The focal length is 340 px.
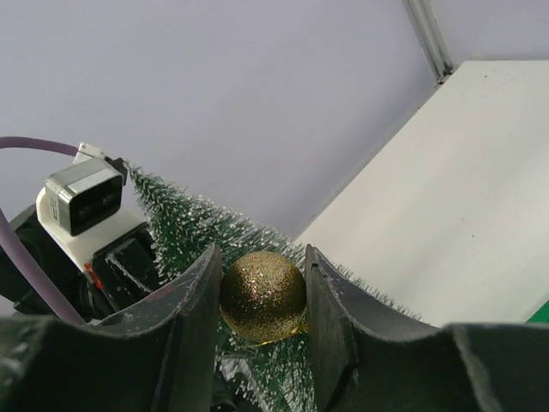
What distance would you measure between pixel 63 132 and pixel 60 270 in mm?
333

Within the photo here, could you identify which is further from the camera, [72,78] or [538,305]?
[72,78]

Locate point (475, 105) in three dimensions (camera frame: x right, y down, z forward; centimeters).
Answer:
(37.0, -19.1, 61.2)

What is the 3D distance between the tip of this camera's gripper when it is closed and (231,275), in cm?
3.2

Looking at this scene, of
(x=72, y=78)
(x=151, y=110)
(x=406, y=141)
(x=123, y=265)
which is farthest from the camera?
(x=406, y=141)

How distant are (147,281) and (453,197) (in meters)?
0.474

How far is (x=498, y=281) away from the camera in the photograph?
0.409 m

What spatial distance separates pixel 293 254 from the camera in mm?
191

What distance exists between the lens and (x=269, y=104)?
2.098ft

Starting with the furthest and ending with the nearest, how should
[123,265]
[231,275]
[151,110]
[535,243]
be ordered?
[151,110] → [535,243] → [123,265] → [231,275]

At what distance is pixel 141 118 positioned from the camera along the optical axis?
1.825 ft

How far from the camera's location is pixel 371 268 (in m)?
0.534

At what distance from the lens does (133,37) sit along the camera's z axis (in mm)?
512

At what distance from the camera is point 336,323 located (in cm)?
7.2

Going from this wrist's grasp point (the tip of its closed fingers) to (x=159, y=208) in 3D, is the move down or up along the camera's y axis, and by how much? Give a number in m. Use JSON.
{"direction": "up", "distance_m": 0.021}

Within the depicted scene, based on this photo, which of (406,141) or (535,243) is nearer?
(535,243)

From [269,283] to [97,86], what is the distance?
20.57 inches

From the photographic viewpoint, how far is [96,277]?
22.7 centimetres

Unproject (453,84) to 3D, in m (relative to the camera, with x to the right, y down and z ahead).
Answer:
(0.369, -0.256, 0.686)

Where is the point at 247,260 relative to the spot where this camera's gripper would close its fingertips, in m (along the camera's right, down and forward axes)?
(-0.007, 0.000, -0.017)

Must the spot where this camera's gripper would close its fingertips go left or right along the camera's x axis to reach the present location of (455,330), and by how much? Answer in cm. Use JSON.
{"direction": "right", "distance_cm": 2.2}

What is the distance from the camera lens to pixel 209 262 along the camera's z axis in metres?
0.120

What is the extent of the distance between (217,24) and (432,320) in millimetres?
554

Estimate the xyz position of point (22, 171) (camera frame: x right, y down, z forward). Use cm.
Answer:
(-38.8, -5.8, 51.3)

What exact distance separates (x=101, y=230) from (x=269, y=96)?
46.9 centimetres

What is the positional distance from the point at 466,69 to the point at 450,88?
0.190 ft

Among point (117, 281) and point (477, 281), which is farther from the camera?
point (477, 281)
